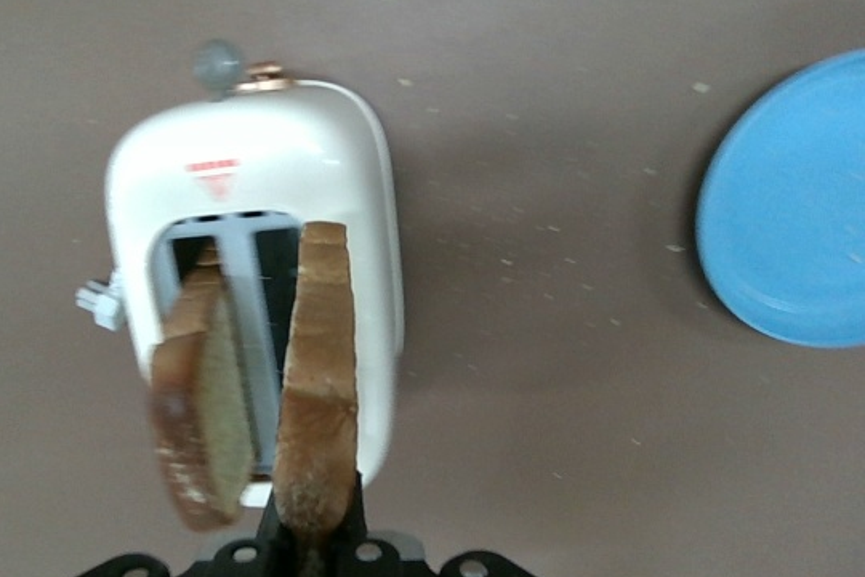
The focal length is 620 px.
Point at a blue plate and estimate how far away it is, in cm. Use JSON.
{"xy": [795, 217], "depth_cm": 42.2}
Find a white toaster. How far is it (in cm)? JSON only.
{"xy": [362, 183], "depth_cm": 29.5}
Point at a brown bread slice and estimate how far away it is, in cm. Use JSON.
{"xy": [316, 361], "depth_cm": 15.1}
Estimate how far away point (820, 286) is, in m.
0.435
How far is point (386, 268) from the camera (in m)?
0.324
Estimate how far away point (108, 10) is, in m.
0.418
